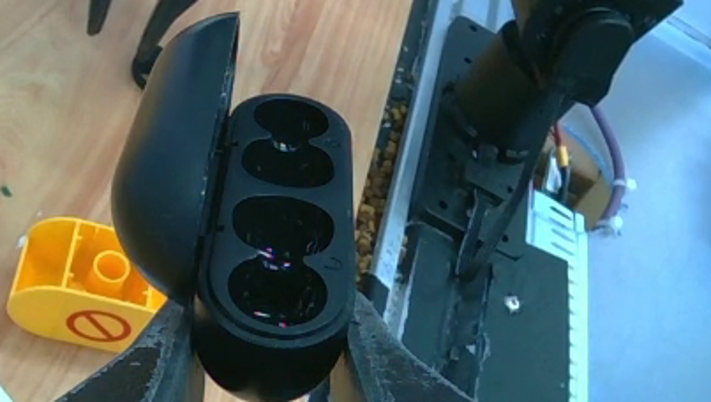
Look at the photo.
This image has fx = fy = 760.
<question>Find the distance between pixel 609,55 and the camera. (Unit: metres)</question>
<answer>0.401m.</answer>
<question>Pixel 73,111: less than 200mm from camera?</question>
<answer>No.</answer>
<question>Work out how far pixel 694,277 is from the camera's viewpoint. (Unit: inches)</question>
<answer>20.4in.</answer>
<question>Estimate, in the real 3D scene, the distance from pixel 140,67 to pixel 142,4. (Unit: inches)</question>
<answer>2.5in.</answer>
